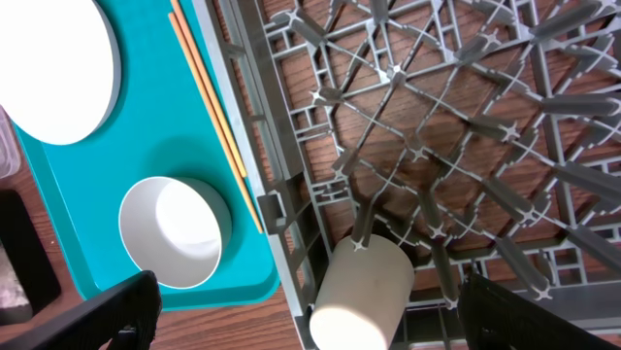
Which border of the image, left or right, is nearer to the cup? Return JSON. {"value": "left"}
I want to add a text label beside the cup on its side away from the gripper. Should it go to the right or left of the cup? Return JSON. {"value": "left"}
If the photo were flipped horizontally, which side would the teal tray seen at (153, 140) be on, left or right? Return JSON. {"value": "right"}
